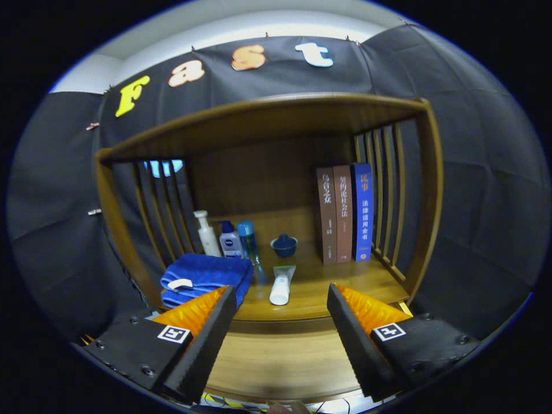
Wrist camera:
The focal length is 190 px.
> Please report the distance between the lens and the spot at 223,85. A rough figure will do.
Estimated at 30 in.
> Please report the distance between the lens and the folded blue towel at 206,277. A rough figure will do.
Estimated at 14 in.
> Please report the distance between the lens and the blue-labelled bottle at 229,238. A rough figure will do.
Estimated at 20 in.
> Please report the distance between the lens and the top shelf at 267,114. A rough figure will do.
Estimated at 9 in.
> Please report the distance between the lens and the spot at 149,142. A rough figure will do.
Estimated at 9 in.
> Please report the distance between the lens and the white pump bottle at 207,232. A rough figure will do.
Estimated at 19 in.
